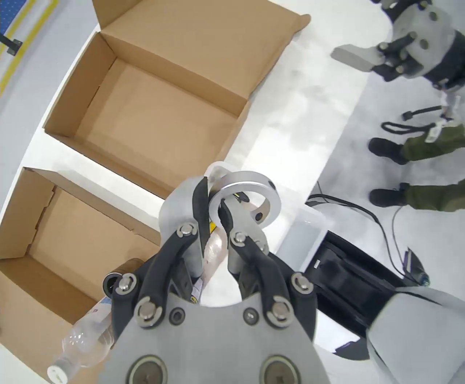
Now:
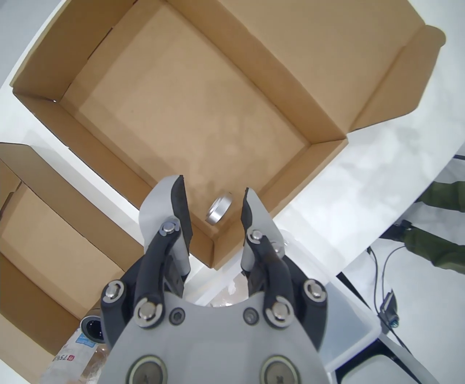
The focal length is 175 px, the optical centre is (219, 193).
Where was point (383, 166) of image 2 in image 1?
[301, 118]
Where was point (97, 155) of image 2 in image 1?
[102, 160]
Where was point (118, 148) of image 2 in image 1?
[116, 156]
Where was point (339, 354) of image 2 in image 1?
[304, 256]
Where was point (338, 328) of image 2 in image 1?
[302, 240]
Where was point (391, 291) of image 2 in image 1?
[407, 249]
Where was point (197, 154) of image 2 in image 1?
[167, 146]
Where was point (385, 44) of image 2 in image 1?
[265, 41]
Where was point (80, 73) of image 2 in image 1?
[84, 117]
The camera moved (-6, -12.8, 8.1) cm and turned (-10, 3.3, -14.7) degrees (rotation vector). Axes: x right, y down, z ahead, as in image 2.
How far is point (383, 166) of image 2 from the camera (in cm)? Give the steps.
Same point in image 1: (301, 118)
Lens distortion: too large to triangulate
Estimated depth ≈ 25.2 cm
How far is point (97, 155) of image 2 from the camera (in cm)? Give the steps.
Same point in image 1: (102, 160)
Lens distortion: small
With the camera's turn undone = (102, 160) rotated by (10, -3.3, 14.7) degrees = (96, 91)
Parallax in y = 91 − 155 = -64 px
Pixels from centre = 91 − 193 = -102 px
Depth = (focal length × move down − pixels from centre × move ahead) ÷ parallax = (175 × (-12.8) − (-102) × 8.1) ÷ (-64) = (-2240 − (-826.2)) ÷ (-64) = -1413.8 ÷ (-64) = 22.1 cm
